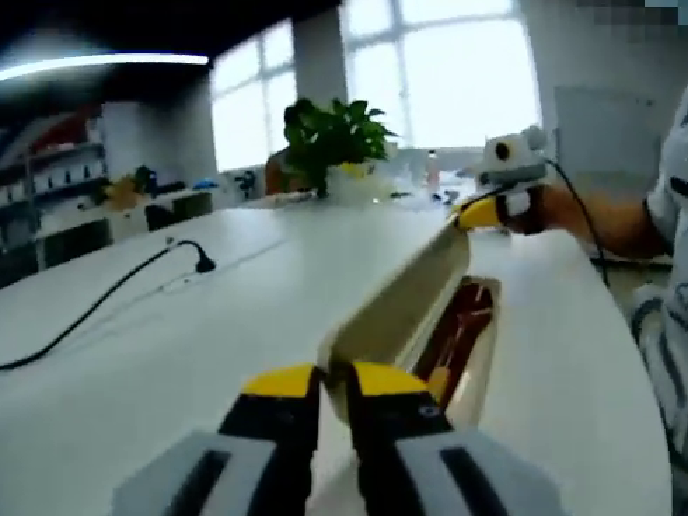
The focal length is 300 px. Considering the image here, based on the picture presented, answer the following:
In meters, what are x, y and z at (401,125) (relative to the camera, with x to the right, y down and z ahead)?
(0.523, -1.174, 2.397)

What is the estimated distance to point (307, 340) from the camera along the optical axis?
27.0cm

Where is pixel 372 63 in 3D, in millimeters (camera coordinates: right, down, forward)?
(278, -1804, 2301)

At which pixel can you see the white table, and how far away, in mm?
(161, 349), 252 mm

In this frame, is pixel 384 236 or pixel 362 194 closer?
pixel 384 236

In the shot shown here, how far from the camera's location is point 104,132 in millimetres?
3111

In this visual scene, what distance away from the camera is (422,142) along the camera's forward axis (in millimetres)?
2360

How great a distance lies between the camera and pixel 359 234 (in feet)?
1.956

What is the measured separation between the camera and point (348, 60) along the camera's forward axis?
7.800 feet

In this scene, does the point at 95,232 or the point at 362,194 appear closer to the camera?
the point at 362,194

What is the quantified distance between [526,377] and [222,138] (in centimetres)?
432.5

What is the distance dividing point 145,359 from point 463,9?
291.0cm

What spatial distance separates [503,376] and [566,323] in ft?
0.357

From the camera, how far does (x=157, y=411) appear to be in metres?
0.172

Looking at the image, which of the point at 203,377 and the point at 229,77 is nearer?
the point at 203,377

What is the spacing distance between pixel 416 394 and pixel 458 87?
2.590 m

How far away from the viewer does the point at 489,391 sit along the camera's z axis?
0.580 ft

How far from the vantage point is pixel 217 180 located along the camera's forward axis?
12.677 ft
